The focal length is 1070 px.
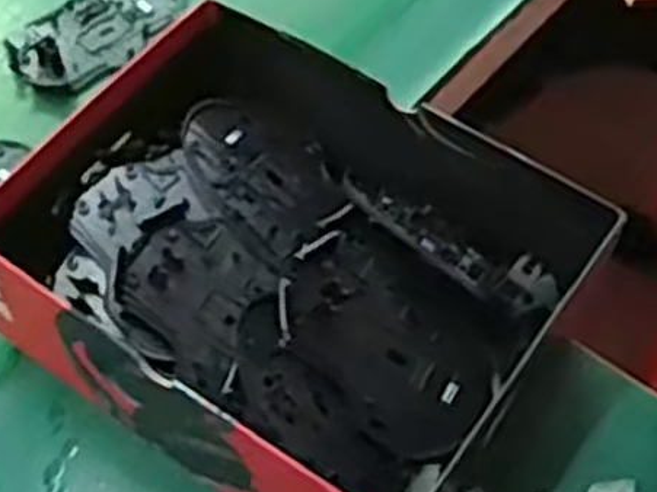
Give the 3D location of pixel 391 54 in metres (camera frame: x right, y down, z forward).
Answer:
(0.037, -0.115, 0.661)

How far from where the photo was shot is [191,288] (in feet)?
1.687

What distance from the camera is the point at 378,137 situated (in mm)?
534

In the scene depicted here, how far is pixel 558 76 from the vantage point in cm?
117.5

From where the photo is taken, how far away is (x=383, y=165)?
1.760 ft

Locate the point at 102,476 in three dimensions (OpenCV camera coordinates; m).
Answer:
(-0.107, 0.110, 0.497)

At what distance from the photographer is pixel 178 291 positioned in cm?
51.4

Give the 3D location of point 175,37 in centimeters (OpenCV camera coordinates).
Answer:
(-7.8, -10.7, 54.7)

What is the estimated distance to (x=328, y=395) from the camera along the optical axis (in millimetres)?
482

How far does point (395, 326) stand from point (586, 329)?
98.8cm

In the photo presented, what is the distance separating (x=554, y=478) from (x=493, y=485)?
29mm

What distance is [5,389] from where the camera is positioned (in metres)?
0.519

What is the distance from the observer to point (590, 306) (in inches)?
56.86

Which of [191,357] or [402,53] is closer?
[191,357]

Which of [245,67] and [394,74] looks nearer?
[245,67]

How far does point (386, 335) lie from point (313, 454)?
0.240 feet

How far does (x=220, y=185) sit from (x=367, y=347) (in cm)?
11.5

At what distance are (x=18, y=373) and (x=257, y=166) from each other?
162 mm

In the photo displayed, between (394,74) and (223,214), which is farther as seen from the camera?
(394,74)

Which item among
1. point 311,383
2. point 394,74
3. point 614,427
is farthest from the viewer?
point 394,74

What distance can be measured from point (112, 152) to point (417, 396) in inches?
7.67

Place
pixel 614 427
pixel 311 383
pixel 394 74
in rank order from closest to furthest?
pixel 311 383
pixel 614 427
pixel 394 74

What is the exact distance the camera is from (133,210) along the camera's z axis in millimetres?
532
